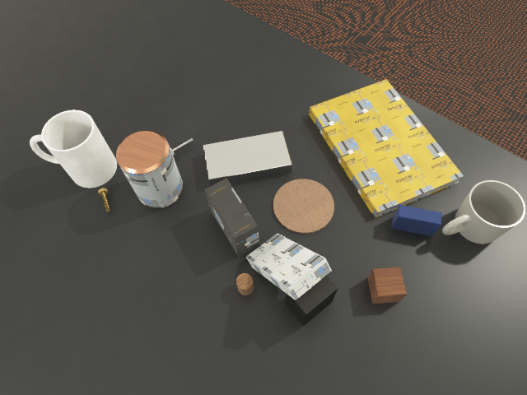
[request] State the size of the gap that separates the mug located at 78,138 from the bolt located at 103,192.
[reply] 1.6 cm.
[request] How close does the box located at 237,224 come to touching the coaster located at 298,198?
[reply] 4.5 cm.
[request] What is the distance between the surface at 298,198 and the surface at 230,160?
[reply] 12.4 cm.
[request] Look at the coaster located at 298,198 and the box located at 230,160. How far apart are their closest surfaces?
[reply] 1.6 cm.
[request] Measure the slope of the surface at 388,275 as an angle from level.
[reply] 0 degrees.
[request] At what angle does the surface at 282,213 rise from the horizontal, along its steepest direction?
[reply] 0 degrees.
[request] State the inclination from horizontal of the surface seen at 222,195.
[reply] 0 degrees.
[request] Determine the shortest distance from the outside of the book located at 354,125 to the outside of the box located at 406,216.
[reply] 0.9 cm.
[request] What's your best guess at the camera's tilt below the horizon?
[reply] 61 degrees.
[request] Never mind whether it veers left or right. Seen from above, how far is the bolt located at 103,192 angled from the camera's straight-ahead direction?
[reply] 19 degrees.
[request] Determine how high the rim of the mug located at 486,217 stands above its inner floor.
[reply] 6.1 cm.
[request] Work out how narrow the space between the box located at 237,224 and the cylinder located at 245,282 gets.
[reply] 3.6 cm.
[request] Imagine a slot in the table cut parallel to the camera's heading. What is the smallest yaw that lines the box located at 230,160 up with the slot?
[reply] 81 degrees.
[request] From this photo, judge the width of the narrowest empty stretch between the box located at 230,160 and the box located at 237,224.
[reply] 3.0 cm.
